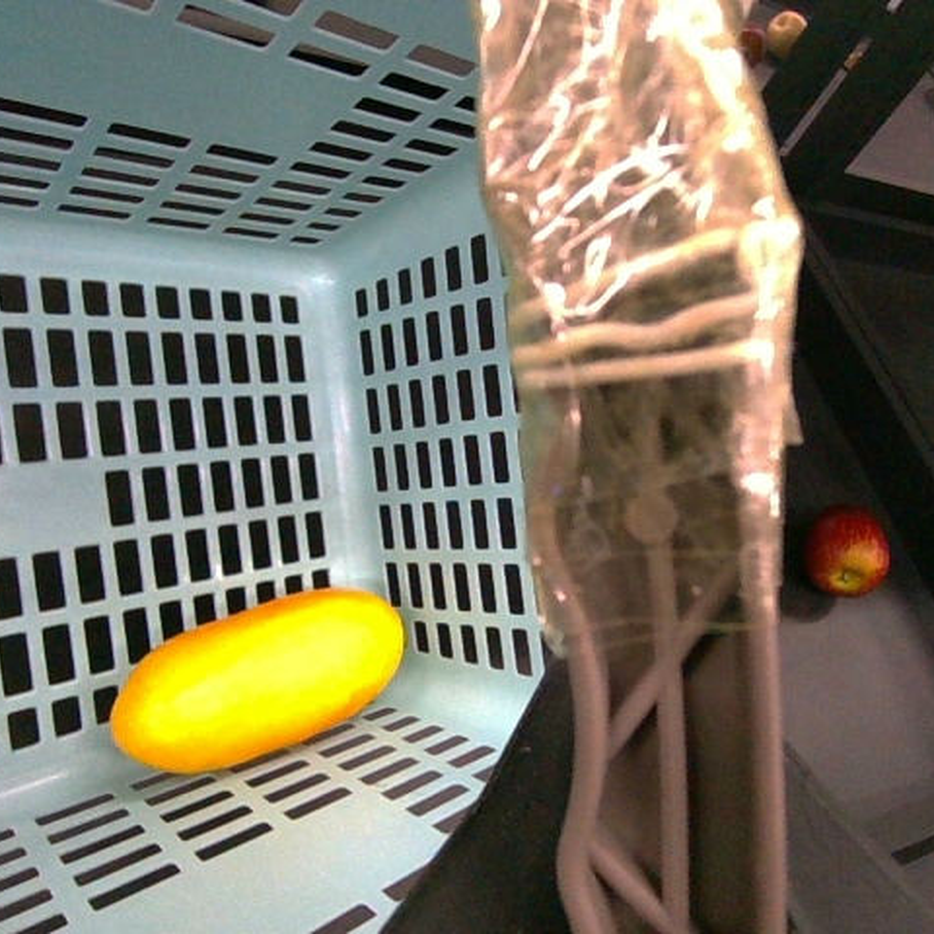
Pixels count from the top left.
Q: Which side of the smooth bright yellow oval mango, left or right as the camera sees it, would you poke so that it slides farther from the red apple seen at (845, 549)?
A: right
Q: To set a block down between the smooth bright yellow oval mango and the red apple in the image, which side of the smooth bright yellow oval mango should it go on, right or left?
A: right
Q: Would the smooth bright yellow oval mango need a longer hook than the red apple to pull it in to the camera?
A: no
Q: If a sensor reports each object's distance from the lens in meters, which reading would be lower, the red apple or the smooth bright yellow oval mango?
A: the smooth bright yellow oval mango
